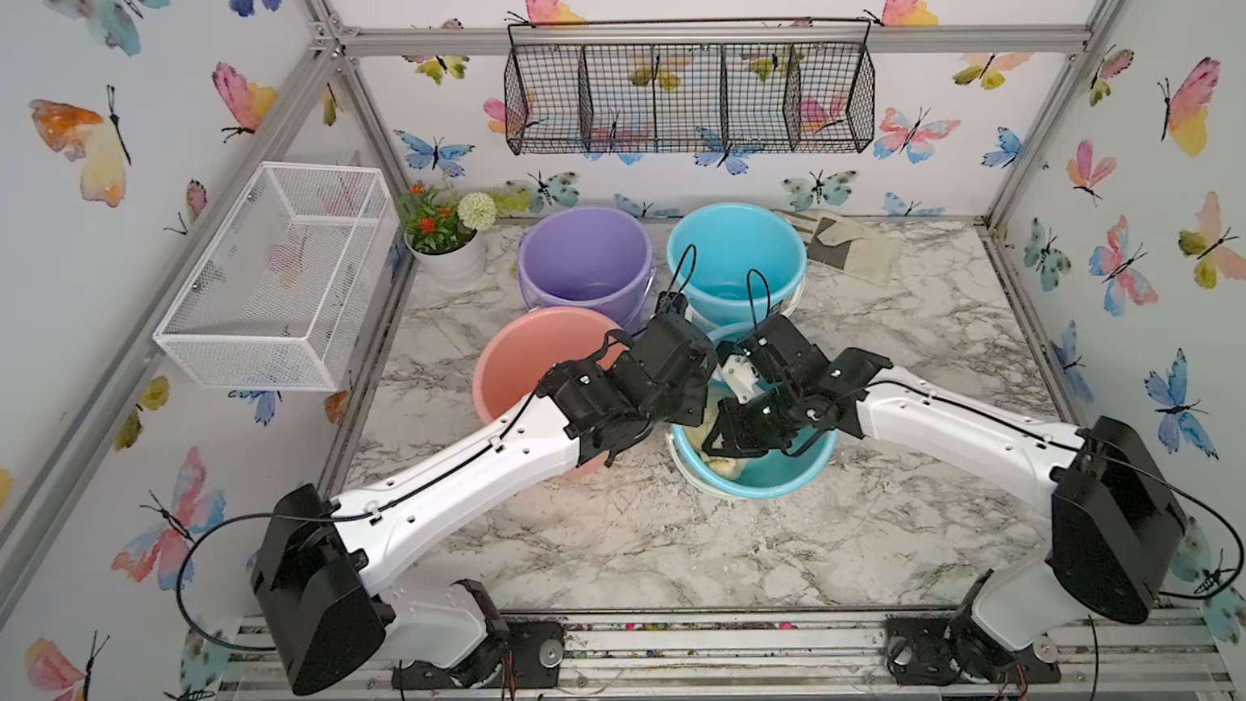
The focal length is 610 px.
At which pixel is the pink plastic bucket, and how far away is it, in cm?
(507, 355), 83.7 cm
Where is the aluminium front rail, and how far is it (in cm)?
(596, 649), 76.4 cm
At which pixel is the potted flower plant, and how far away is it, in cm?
(446, 235), 102.1 cm
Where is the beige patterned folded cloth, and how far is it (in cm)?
(836, 242), 119.8 cm
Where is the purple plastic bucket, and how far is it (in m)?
(593, 252), 0.952 m
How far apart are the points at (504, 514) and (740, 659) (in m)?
0.37
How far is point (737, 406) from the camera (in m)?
0.74
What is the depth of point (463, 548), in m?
0.84
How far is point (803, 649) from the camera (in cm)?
77.0
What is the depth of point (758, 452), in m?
0.74
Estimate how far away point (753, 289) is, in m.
0.91
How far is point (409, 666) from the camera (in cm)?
74.3
